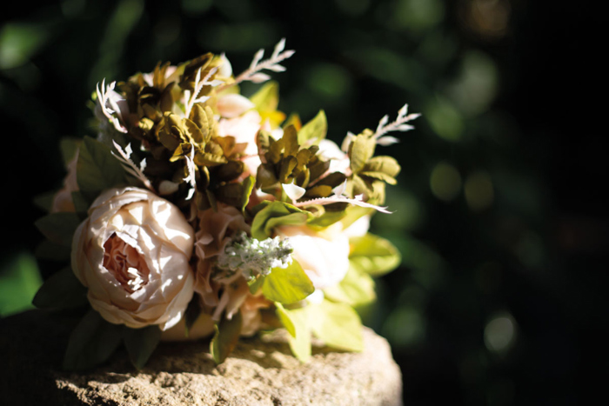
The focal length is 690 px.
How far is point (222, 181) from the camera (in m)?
0.461
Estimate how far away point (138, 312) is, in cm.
42.7
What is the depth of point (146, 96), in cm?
45.7
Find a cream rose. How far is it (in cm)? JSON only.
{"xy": [136, 258], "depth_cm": 42.7}
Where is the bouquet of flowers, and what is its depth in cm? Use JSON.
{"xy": [214, 217], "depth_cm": 46.0}
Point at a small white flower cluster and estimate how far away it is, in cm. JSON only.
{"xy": [255, 256], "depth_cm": 41.9}
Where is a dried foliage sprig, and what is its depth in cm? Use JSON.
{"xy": [264, 65], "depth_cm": 46.6}
